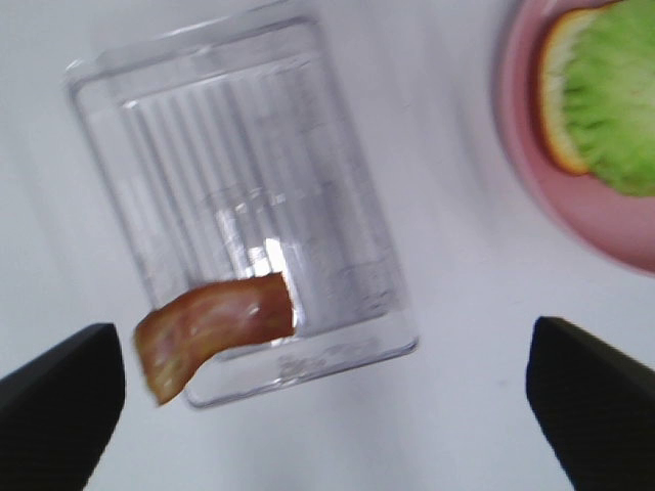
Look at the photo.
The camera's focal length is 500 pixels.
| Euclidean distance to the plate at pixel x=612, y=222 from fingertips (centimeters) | 25.8 |
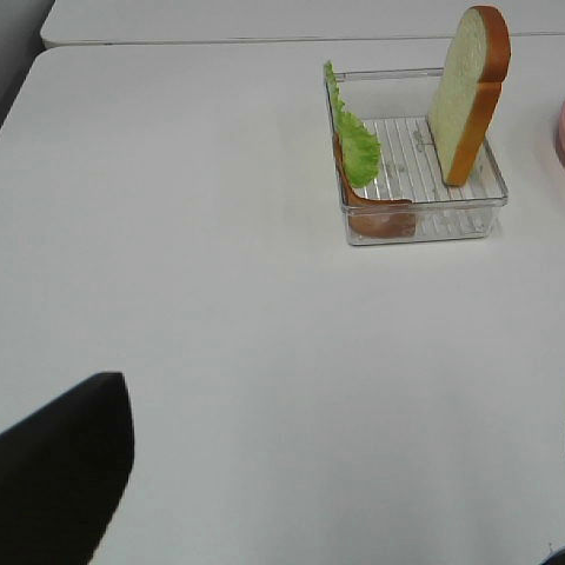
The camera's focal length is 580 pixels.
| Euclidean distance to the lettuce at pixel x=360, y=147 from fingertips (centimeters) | 41.4 |
